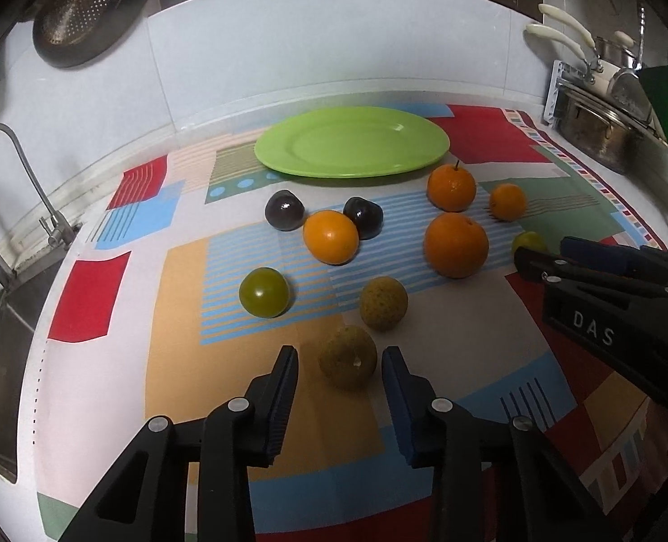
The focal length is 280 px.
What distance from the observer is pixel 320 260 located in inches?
6.75

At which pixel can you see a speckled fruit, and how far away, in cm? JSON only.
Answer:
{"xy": [348, 357], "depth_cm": 11.2}

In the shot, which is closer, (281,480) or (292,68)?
(281,480)

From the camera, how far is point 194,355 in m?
0.14

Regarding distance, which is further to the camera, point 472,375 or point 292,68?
point 292,68

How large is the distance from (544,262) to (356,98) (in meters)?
0.35

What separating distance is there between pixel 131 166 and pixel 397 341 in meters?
0.44

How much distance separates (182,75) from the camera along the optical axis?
268 mm

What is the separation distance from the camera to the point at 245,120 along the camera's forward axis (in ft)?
1.11

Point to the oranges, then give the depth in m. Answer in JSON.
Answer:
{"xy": [455, 245], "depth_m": 0.142}

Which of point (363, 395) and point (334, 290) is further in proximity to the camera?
point (334, 290)

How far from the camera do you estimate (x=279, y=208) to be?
190 millimetres

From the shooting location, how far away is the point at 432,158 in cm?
23.2

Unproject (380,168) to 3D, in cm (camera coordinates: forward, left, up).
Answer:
(22.9, -4.1, 9.0)

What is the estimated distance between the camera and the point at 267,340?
5.69 inches

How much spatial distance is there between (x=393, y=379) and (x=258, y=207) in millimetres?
187

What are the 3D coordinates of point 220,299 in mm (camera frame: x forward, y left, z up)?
(166, 73, -18)

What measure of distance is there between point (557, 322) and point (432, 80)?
0.45 m

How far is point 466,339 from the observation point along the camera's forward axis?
13.4 cm
